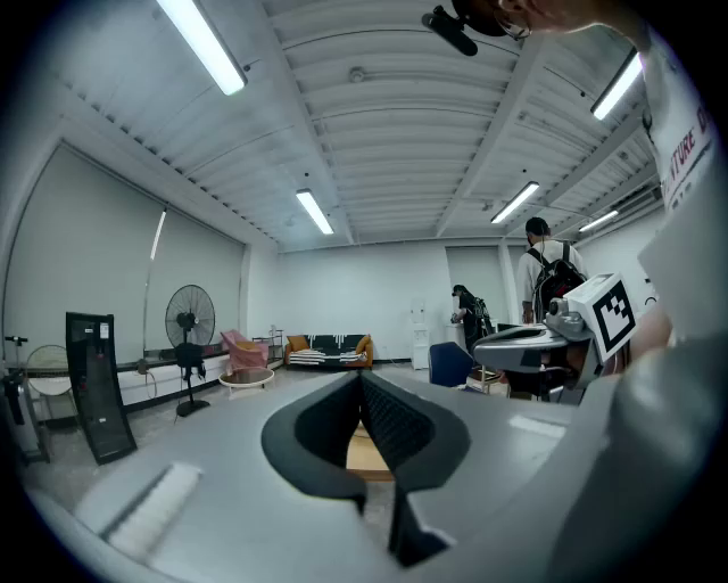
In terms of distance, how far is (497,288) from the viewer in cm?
362.5

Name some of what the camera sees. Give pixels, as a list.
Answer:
- table [367, 454]

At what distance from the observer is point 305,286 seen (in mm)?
4032

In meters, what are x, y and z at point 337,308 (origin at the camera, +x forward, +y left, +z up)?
(3.879, 0.516, -0.445)

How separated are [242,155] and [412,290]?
148.84 inches

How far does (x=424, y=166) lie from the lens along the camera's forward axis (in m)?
1.91

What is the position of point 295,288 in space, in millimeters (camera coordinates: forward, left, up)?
(4044, 1581, -1)

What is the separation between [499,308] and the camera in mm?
3554

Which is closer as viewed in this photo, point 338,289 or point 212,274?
point 212,274

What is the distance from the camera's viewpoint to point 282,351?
3594 mm

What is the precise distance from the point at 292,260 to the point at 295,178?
243.7 cm

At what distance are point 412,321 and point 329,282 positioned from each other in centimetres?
205.6

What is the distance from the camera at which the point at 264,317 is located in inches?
137.14

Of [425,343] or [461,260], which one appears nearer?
[425,343]

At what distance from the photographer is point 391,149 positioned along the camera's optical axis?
166.3cm

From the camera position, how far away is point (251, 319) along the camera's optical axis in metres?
3.09

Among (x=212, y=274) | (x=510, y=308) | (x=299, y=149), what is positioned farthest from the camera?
(x=510, y=308)

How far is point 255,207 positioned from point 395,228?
111.33 inches
